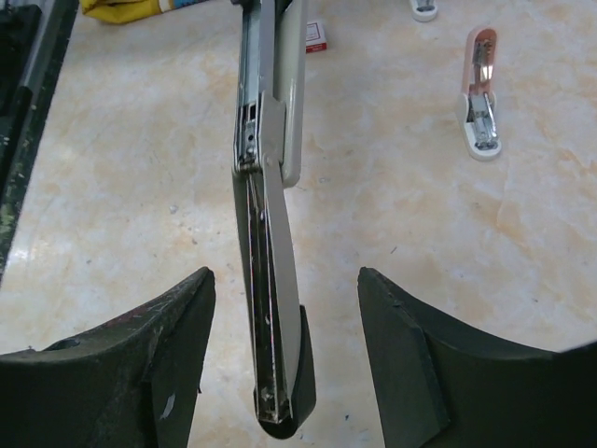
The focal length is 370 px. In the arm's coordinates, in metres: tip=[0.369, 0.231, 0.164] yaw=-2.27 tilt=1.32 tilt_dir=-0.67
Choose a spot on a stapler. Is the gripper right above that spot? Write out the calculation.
Stapler: pixel (268, 131)
Going straight down, the gripper lands at: (298, 303)
Gap right in the picture ~ -0.013 m
Gap up in the picture ~ 0.084 m
Picture right, in the arm's axes = (cos(yaw), sin(yaw)) = (cos(-2.27), sin(-2.27)) = (-0.644, -0.765)
Picture up, in the arm's axes = (-sin(yaw), cos(yaw)) = (0.765, -0.644)
Move = gap right * picture right + gap up * picture up = -0.013 * (-0.644, -0.765) + 0.084 * (0.765, -0.644) = (0.073, -0.044) m
New position = tip + move = (0.369, 0.231) + (0.073, -0.044) = (0.442, 0.187) m
Distance to move = sqrt(0.073**2 + (-0.044)**2) = 0.085 m
Lined up (within 0.02 m)? 0.085 >= 0.02, so no
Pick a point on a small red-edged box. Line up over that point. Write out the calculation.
Small red-edged box: pixel (315, 36)
Going straight down, the gripper lands at: (298, 303)
Gap right in the picture ~ 0.011 m
Gap up in the picture ~ 0.323 m
Picture right, in the arm's axes = (cos(yaw), sin(yaw)) = (cos(-2.27), sin(-2.27)) = (-0.644, -0.765)
Picture up, in the arm's axes = (-sin(yaw), cos(yaw)) = (0.765, -0.644)
Move = gap right * picture right + gap up * picture up = 0.011 * (-0.644, -0.765) + 0.323 * (0.765, -0.644) = (0.240, -0.216) m
New position = tip + move = (0.369, 0.231) + (0.240, -0.216) = (0.609, 0.015) m
Distance to move = sqrt(0.240**2 + (-0.216)**2) = 0.323 m
Lined up to begin with (within 0.02 m)? 0.323 >= 0.02, so no
